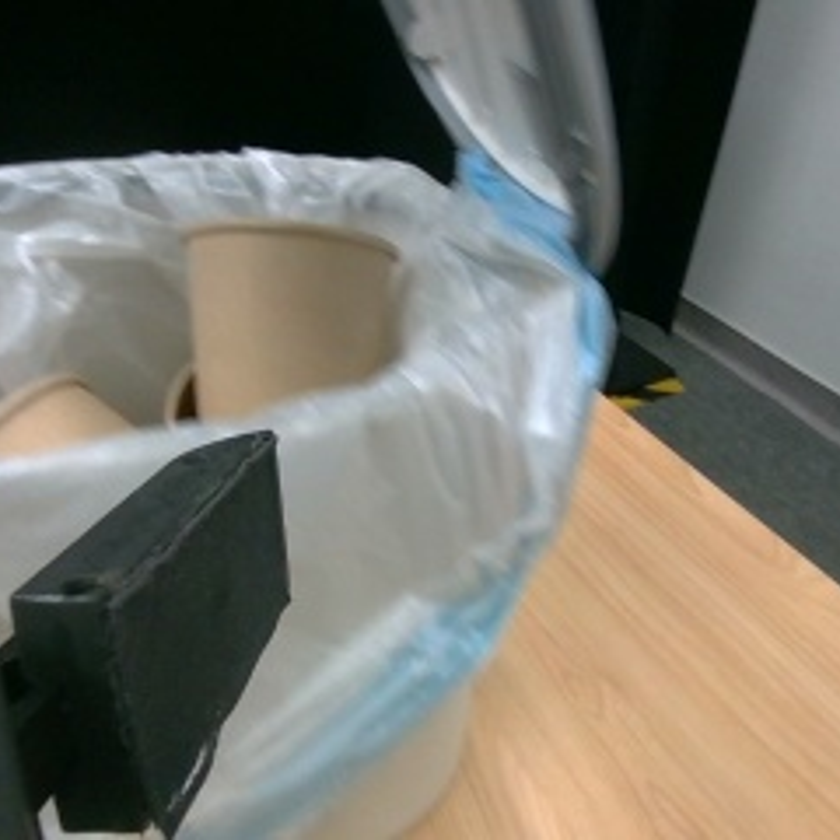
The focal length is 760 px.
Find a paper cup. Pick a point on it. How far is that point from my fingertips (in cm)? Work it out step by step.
Where the fingertips would meet: at (587, 463), depth ≈ 11.2 cm
Paper cup: at (288, 281), depth ≈ 23.2 cm
Forward = object depth - fingertip depth = 23.2 - 11.2 = 12.0 cm
Right of the fingertips ≈ -8.1 cm
Down from the fingertips ≈ -4.8 cm
Total distance = sqrt(forward^2 + right^2 + down^2) = sqrt(12.0^2 + (-8.1)^2 + (-4.8)^2) = 15.3 cm
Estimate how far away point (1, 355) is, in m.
0.25
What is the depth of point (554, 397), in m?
0.19
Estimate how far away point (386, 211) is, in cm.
30.2
